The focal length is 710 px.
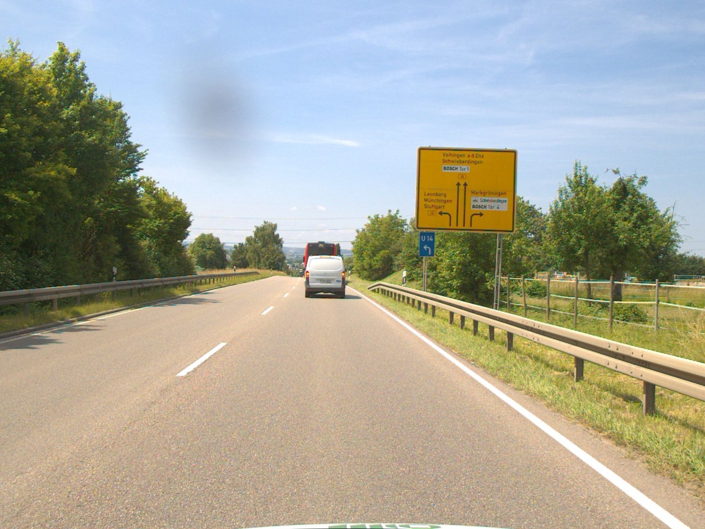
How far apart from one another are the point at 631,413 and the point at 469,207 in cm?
2007

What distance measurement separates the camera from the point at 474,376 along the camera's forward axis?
9918 millimetres

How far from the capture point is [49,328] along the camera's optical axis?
633 inches

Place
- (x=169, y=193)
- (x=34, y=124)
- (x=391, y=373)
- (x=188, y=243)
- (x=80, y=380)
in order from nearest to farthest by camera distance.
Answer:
1. (x=80, y=380)
2. (x=391, y=373)
3. (x=34, y=124)
4. (x=169, y=193)
5. (x=188, y=243)

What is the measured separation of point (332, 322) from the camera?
18.7 m

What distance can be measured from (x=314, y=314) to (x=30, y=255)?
11.8 meters

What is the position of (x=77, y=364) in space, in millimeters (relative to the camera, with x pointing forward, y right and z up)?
(10827, -4197, -1449)

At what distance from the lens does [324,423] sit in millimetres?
6943

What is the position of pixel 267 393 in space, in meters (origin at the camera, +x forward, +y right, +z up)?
(8.33, -0.99, -1.44)

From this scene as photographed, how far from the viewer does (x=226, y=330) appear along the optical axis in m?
16.2

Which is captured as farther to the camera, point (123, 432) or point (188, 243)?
point (188, 243)

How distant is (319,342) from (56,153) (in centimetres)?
1486

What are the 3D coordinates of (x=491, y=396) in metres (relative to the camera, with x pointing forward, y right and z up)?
(8.35, 1.63, -1.48)

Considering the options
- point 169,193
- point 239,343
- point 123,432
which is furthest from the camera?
point 169,193

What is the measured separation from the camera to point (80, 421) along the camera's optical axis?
22.9 feet

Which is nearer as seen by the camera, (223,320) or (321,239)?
(223,320)

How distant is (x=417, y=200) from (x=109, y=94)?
528 inches

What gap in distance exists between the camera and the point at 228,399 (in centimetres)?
809

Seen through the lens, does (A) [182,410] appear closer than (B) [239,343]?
Yes

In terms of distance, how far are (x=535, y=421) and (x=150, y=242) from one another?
38322mm

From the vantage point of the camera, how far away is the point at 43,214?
74.4ft

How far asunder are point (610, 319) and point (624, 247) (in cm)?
660

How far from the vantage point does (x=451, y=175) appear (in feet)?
88.1
